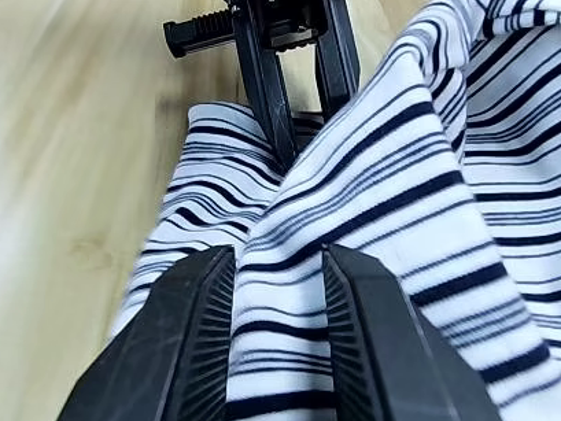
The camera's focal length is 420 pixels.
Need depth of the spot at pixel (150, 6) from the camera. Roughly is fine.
292 mm

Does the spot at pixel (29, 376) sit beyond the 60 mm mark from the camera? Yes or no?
Yes

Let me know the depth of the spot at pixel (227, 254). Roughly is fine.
91 mm

